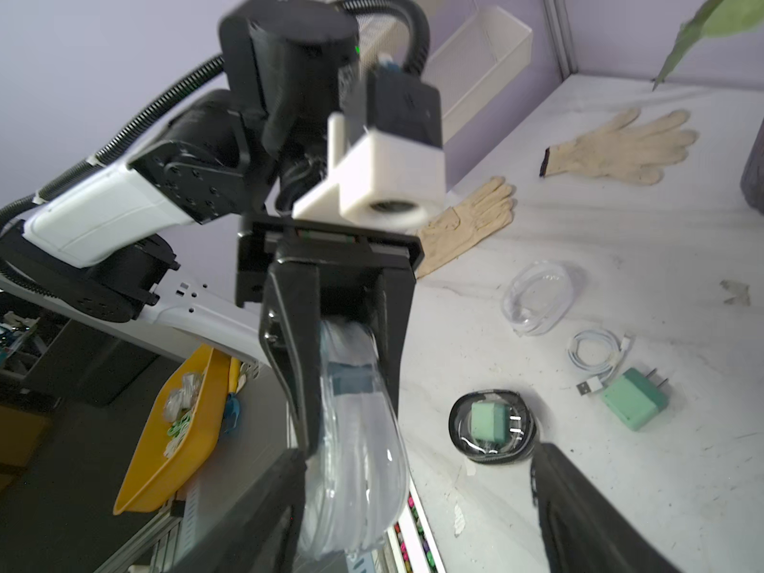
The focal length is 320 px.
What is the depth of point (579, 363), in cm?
39.7
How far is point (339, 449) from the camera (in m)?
0.128
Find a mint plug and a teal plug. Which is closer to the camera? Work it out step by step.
Mint plug: at (633, 405), depth ≈ 32.7 cm
Teal plug: at (490, 421), depth ≈ 39.1 cm
Compare the depths: 32.7 < 39.1
Closer: mint plug
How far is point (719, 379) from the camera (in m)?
0.322
